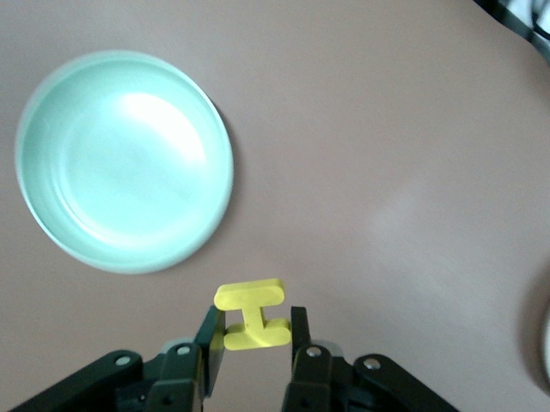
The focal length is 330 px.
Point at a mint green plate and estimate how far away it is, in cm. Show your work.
Location: (125, 159)
Edges: (44, 82), (204, 241)
Size in pixels = sqrt((204 - 44)^2 + (241 - 82)^2) = 226 px
Real size: about 20.4 cm
Depth = focal length * real size / size in pixels = 330 * 20.4 / 226 = 29.8 cm
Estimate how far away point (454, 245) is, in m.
0.338
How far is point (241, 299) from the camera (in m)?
0.150
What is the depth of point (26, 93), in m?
0.324
